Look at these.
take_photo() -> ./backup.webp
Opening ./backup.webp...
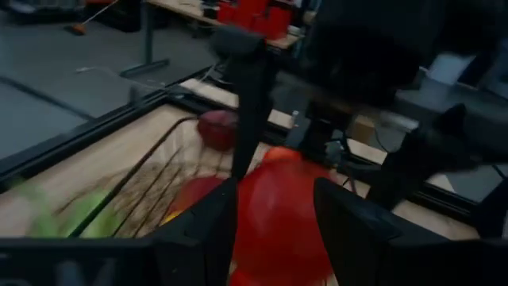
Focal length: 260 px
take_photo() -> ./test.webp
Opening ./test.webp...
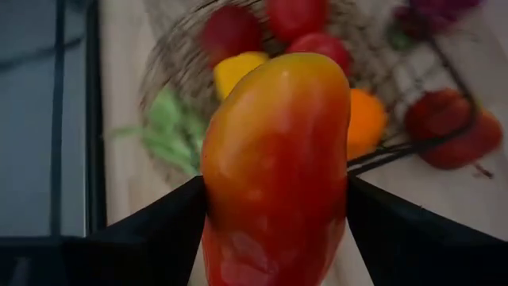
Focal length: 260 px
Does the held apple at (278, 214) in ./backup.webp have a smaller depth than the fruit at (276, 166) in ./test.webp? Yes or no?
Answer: no
